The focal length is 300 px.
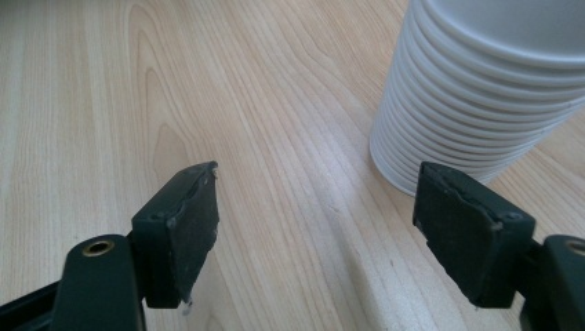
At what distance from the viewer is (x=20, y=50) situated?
253 mm

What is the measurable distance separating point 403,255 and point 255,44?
185mm

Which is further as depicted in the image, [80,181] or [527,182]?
[80,181]

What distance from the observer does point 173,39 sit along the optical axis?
24.7 cm

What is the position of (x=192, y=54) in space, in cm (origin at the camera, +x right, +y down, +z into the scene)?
(-7.9, -8.8, 23.6)

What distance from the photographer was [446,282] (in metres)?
0.148

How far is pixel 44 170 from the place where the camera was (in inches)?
7.70

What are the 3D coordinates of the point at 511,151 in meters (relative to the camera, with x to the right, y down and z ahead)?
(0.088, -0.006, 0.120)

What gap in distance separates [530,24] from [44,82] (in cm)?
30.1

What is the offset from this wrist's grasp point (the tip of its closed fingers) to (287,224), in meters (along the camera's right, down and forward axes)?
(-0.011, 0.026, 0.055)

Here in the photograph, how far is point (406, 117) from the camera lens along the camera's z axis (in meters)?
0.129

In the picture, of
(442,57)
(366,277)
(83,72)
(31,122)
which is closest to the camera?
(442,57)

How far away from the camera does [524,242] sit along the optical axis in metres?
0.065

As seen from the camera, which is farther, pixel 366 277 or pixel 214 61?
pixel 214 61

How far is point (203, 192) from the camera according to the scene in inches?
3.42

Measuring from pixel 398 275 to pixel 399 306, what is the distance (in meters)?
0.015

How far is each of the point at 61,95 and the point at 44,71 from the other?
36mm

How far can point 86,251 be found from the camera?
0.064 meters

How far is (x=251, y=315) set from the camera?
0.147 meters

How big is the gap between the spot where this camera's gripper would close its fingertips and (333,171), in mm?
70

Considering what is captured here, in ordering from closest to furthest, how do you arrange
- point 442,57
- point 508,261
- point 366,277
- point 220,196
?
point 508,261 < point 442,57 < point 366,277 < point 220,196

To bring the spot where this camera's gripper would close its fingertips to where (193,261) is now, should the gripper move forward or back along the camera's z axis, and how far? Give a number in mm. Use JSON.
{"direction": "back", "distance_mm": 33}

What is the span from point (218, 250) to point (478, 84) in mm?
140

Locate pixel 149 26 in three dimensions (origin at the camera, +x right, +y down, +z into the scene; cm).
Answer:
(-12.2, -11.9, 25.6)

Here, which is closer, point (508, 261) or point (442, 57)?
point (508, 261)

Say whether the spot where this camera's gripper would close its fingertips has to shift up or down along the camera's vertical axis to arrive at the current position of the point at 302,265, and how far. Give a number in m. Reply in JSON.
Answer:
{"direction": "down", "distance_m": 0.046}

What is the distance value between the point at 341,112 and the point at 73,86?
20.5 cm
